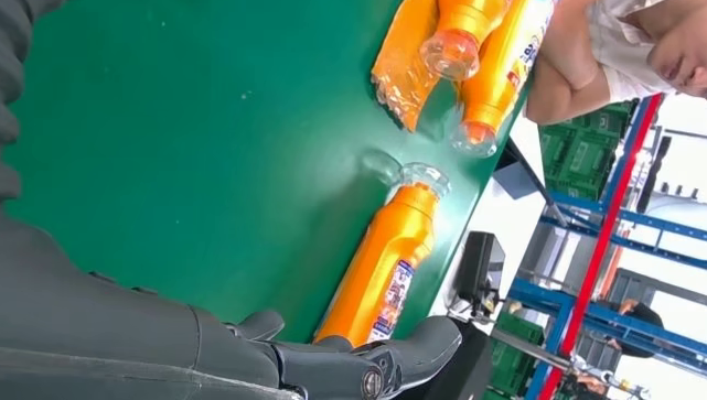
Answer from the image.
Guess how far the surface at (224, 138) is from the lens.
(a) 211 centimetres (b) 116 centimetres (c) 64 centimetres (d) 35 centimetres
Answer:
(d) 35 centimetres
How far from the camera would you say the surface at (125, 200) is?
(a) 30 centimetres (b) 43 centimetres (c) 15 centimetres (d) 21 centimetres
Answer:
(a) 30 centimetres
How far do you reckon the surface at (114, 130) is from the surface at (117, 236)?
(a) 3 centimetres (b) 7 centimetres (c) 5 centimetres
Answer:
(b) 7 centimetres
How far apart, point to point, are the surface at (125, 200) and the surface at (280, 85)?
(a) 16 centimetres (b) 4 centimetres (c) 8 centimetres
Answer:
(a) 16 centimetres
